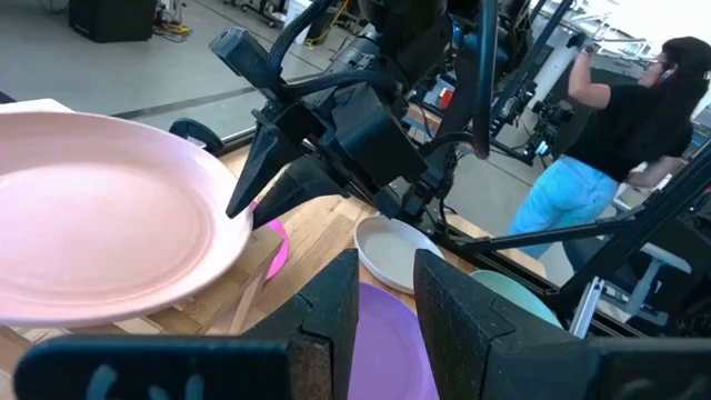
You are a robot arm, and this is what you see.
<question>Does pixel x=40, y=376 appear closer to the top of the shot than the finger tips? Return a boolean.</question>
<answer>False.</answer>
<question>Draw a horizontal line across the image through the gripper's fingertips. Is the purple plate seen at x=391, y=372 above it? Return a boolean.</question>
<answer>False.</answer>
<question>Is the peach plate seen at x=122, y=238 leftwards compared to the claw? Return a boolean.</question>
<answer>True</answer>
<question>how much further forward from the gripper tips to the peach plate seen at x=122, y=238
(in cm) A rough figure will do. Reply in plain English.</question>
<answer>To be level with the peach plate seen at x=122, y=238, the gripper must still advance 12 cm.</answer>
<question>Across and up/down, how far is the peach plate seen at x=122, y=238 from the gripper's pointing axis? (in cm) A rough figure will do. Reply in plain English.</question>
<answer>To center the peach plate seen at x=122, y=238 on the tool axis, the gripper moves 17 cm left and 5 cm down.</answer>
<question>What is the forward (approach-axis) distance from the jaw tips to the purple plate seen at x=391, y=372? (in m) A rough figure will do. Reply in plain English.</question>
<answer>The axial distance from the jaws to the purple plate seen at x=391, y=372 is 0.26 m.</answer>
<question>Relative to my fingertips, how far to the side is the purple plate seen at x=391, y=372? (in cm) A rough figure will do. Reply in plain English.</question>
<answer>To line the gripper up with the purple plate seen at x=391, y=372, it needs to move 3 cm right.</answer>
